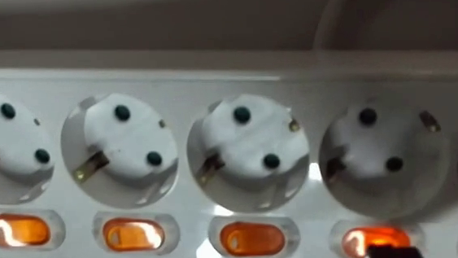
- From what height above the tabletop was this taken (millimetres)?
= 225
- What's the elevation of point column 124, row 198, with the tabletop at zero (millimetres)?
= 39
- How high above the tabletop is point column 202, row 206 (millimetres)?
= 46
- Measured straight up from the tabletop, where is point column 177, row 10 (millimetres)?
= 0
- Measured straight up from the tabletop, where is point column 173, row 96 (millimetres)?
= 46
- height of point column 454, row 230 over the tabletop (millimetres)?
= 48
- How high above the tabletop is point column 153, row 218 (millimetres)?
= 43
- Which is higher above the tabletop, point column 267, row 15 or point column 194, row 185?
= point column 194, row 185
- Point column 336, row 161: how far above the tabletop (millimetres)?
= 36
